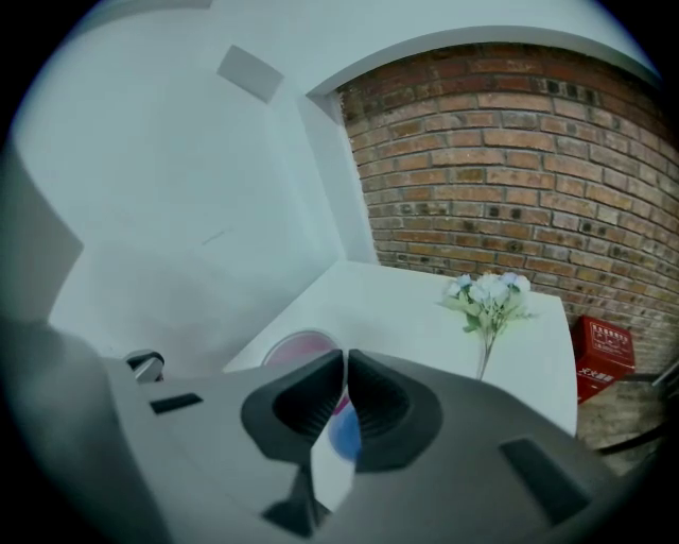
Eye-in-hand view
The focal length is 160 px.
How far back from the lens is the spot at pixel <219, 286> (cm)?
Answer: 43.6 centimeters.
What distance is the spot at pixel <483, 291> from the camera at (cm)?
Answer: 28.6 centimeters.
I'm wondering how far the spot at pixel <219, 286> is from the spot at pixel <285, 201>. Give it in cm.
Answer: 39.5 centimeters.
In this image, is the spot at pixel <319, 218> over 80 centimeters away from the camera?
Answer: Nope.
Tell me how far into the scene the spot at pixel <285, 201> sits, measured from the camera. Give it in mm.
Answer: 580 millimeters.
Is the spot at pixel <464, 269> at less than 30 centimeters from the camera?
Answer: Nope.
